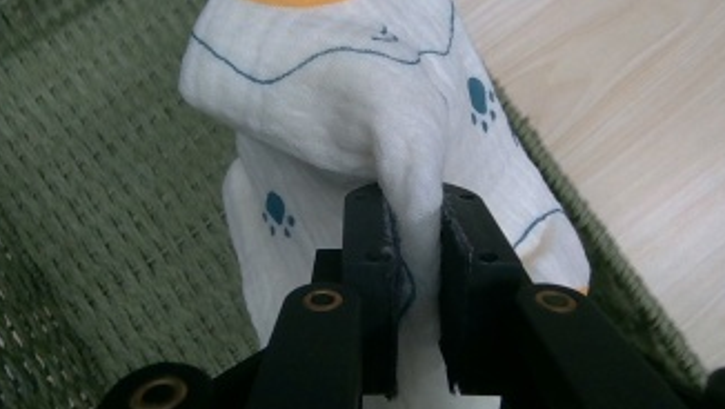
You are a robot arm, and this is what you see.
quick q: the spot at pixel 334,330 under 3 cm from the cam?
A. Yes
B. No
B
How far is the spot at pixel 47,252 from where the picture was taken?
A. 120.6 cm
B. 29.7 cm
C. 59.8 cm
B
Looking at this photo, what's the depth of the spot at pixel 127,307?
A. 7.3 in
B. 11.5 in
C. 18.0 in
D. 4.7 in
B
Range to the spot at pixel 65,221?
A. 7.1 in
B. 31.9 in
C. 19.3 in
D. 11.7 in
D
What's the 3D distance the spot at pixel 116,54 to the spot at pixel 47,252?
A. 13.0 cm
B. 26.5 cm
A
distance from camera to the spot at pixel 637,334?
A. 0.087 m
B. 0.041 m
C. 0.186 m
C
